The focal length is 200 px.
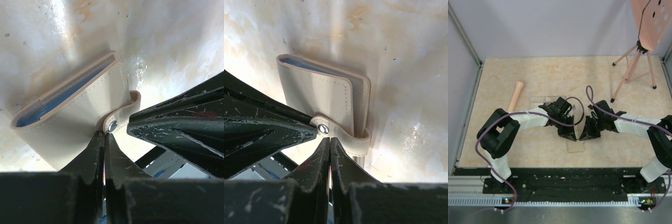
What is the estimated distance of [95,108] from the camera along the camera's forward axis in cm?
12.8

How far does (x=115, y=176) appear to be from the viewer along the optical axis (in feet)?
0.237

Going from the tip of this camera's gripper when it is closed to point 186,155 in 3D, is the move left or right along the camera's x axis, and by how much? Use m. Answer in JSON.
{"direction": "right", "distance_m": 0.056}

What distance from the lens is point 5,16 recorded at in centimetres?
8.4

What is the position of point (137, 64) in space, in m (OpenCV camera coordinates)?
(0.019, -0.036, 0.154)

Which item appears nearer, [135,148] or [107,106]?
[107,106]

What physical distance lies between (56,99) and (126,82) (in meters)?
0.047

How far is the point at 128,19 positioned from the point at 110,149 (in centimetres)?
7.9

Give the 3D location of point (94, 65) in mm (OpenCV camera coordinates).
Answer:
(-11, -29, 127)

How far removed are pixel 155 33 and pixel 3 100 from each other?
0.364ft

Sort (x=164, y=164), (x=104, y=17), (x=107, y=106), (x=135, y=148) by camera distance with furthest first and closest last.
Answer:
1. (x=164, y=164)
2. (x=135, y=148)
3. (x=107, y=106)
4. (x=104, y=17)

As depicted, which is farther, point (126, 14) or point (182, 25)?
point (182, 25)

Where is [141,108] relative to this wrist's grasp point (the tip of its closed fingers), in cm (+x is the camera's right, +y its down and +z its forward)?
(3.4, -2.3, 4.6)

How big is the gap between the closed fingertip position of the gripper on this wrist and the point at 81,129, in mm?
24

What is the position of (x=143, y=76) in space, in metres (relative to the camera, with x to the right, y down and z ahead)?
(0.026, -0.029, 0.169)

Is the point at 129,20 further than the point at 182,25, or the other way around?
the point at 182,25

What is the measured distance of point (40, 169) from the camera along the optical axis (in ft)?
0.520

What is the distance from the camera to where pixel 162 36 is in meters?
0.153

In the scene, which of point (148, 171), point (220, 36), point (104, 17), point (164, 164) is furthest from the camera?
point (164, 164)

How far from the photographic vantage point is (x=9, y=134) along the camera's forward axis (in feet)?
0.395

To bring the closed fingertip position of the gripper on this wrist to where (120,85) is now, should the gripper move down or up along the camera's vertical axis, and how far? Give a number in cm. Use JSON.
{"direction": "up", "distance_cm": 3.7}

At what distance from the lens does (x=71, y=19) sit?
0.337 ft

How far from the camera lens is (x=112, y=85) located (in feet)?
0.417

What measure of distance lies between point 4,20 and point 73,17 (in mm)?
34

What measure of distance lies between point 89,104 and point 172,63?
3.91 inches

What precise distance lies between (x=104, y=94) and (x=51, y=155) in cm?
5.4

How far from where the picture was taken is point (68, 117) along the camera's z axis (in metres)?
0.119
